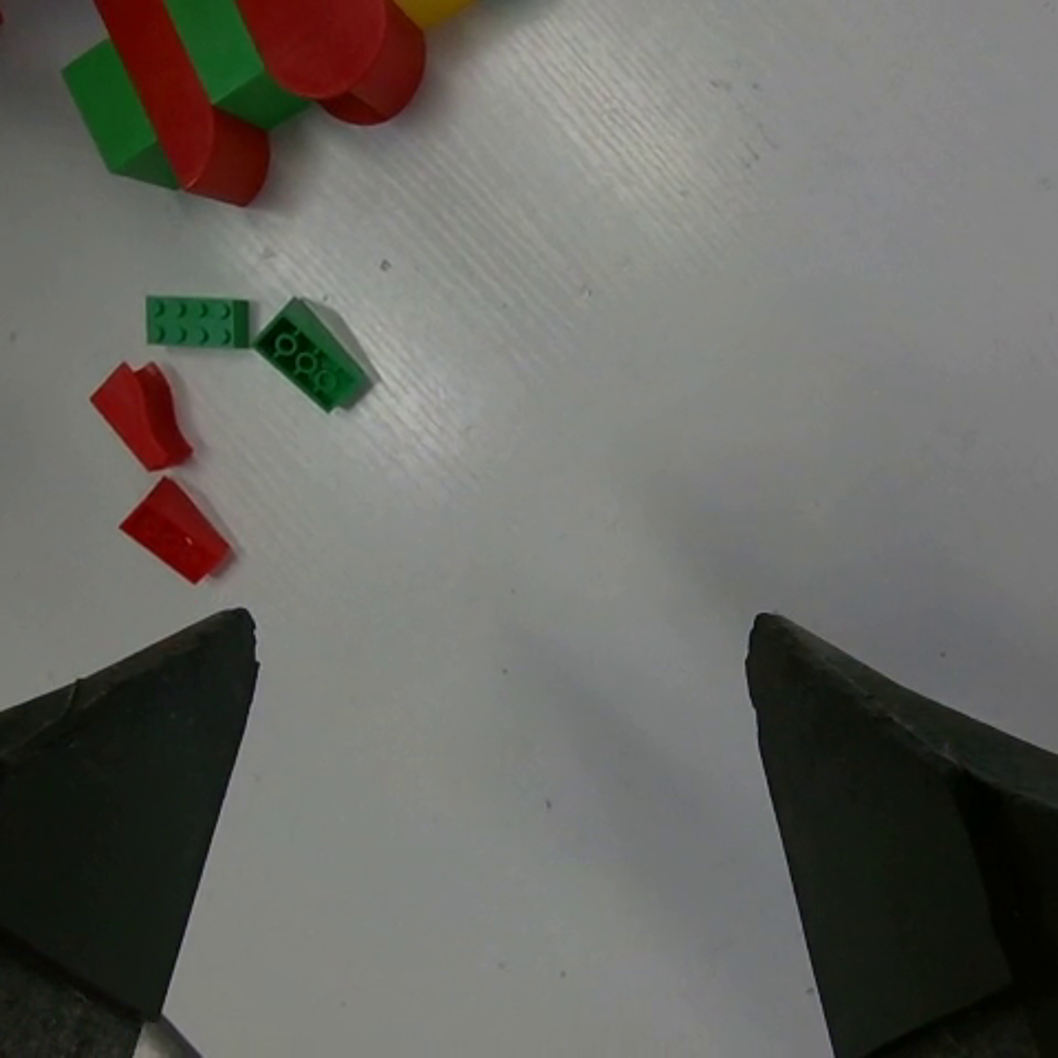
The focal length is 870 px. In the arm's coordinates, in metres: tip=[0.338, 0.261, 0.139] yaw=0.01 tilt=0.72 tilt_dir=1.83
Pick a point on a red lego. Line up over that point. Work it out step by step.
Red lego: at (166, 523)
Where the gripper would land: (604, 513)
Gap right in the image ≈ -0.144 m
Gap up in the image ≈ -0.006 m
Image right, in the arm's axes = (cos(yaw), sin(yaw)) = (cos(0.01), sin(0.01)) = (1.000, 0.010)
Image up, in the arm's axes = (-sin(yaw), cos(yaw)) = (-0.010, 1.000)
Move = gap right * image right + gap up * image up = -0.144 * (1.000, 0.010) + (-0.006) * (-0.010, 1.000) = (-0.144, -0.007) m
New position = tip + move = (0.338, 0.261) + (-0.144, -0.007) = (0.194, 0.254) m
Length of the move = sqrt((-0.144)^2 + (-0.007)^2) = 0.144 m
Already lined up (within 0.02 m)? 0.144 >= 0.02, so no
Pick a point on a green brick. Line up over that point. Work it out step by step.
Green brick: at (102, 89)
Where the gripper would land: (604, 513)
Gap right in the image ≈ -0.140 m
Gap up in the image ≈ 0.123 m
Image right, in the arm's axes = (cos(yaw), sin(yaw)) = (cos(0.01), sin(0.01)) = (1.000, 0.010)
Image up, in the arm's axes = (-sin(yaw), cos(yaw)) = (-0.010, 1.000)
Move = gap right * image right + gap up * image up = -0.140 * (1.000, 0.010) + 0.123 * (-0.010, 1.000) = (-0.141, 0.122) m
New position = tip + move = (0.338, 0.261) + (-0.141, 0.122) = (0.197, 0.383) m
Length of the move = sqrt((-0.141)^2 + 0.122^2) = 0.186 m
Already lined up (within 0.02 m)? 0.186 >= 0.02, so no
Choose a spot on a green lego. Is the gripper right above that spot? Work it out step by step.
Green lego: at (298, 342)
Where the gripper would land: (604, 513)
Gap right in the image ≈ -0.092 m
Gap up in the image ≈ 0.053 m
Image right, in the arm's axes = (cos(yaw), sin(yaw)) = (cos(0.01), sin(0.01)) = (1.000, 0.010)
Image up, in the arm's axes = (-sin(yaw), cos(yaw)) = (-0.010, 1.000)
Move = gap right * image right + gap up * image up = -0.092 * (1.000, 0.010) + 0.053 * (-0.010, 1.000) = (-0.093, 0.052) m
New position = tip + move = (0.338, 0.261) + (-0.093, 0.052) = (0.245, 0.313) m
Length of the move = sqrt((-0.093)^2 + 0.052^2) = 0.107 m
Lined up (within 0.02 m)? 0.107 >= 0.02, so no
